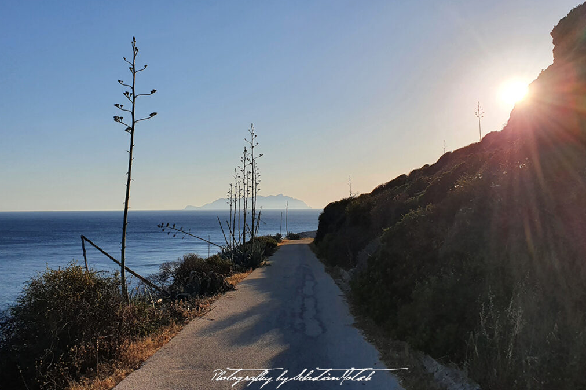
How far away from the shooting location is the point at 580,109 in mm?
10924

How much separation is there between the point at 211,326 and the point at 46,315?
12.2 feet

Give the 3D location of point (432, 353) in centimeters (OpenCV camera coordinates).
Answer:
(222, 252, 585)

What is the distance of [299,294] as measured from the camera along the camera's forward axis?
12.2 m

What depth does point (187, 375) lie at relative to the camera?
5624 millimetres

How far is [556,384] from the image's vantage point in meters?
4.14

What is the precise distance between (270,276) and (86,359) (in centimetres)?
1085

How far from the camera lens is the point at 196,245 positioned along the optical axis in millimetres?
65181

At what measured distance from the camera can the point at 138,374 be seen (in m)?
5.69

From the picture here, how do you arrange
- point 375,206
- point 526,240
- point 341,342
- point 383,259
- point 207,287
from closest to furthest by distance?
1. point 526,240
2. point 341,342
3. point 383,259
4. point 207,287
5. point 375,206

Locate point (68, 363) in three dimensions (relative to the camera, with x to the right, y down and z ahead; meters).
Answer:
(-3.30, 2.47, 5.43)

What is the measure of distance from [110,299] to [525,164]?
347 inches

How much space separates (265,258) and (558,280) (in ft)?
61.7

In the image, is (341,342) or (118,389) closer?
(118,389)

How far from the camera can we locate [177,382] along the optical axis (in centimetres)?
538

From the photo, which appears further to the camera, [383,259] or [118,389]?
[383,259]

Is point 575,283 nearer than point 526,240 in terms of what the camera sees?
Yes

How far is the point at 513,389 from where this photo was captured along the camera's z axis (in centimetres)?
439

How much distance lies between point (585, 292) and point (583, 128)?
6.14 metres

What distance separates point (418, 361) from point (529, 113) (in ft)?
38.9

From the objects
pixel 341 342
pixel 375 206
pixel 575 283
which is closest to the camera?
pixel 575 283

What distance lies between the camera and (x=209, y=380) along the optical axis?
5448 mm

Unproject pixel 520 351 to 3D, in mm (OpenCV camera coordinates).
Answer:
(2881, 1986, 4673)
